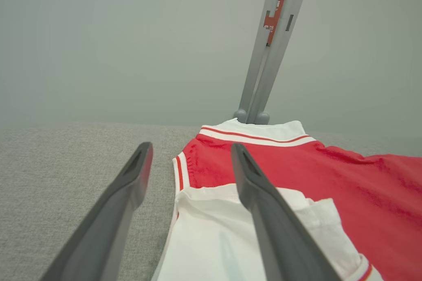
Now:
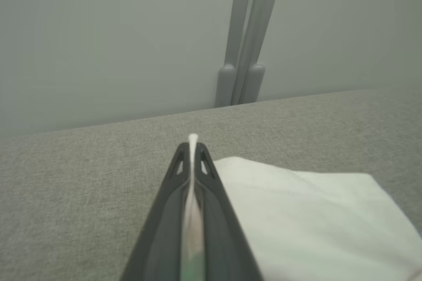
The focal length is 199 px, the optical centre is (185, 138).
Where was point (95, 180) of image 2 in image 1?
[157, 139]
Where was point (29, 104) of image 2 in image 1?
[89, 115]
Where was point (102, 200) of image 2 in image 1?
[161, 146]
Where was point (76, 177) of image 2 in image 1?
[148, 137]
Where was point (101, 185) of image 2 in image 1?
[160, 141]
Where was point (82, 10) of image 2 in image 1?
[145, 59]
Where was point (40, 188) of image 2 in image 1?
[130, 139]
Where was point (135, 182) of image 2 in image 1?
[177, 142]
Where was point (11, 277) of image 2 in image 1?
[121, 165]
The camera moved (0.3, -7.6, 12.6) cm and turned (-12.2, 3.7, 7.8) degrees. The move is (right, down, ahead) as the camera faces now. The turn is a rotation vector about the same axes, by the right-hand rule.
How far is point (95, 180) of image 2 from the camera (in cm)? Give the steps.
In image 1: (157, 139)
Lens distortion: small
Corrected for the turn = (157, 139) rotated by (12.2, -3.7, -7.8) degrees = (141, 101)
Parallax in y = 101 − 180 = -79 px
Pixels from centre = 101 − 138 = -37 px
Depth = (focal length × move down − pixels from centre × move ahead) / parallax = (199 × (-7.6) − (-37) × 12.6) / (-79) = (-1512.4 − (-466.2)) / (-79) = -1046.2 / (-79) = 13.2 cm
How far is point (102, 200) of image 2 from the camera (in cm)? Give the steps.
In image 1: (161, 146)
Lens distortion: small
Corrected for the turn = (161, 146) rotated by (12.2, -3.7, -7.8) degrees = (146, 107)
Parallax in y = 107 − 200 = -93 px
Pixels from centre = 107 − 138 = -31 px
Depth = (focal length × move down − pixels from centre × move ahead) / parallax = (199 × (-7.6) − (-31) × 12.6) / (-93) = (-1512.4 − (-390.6)) / (-93) = -1121.8 / (-93) = 12.1 cm
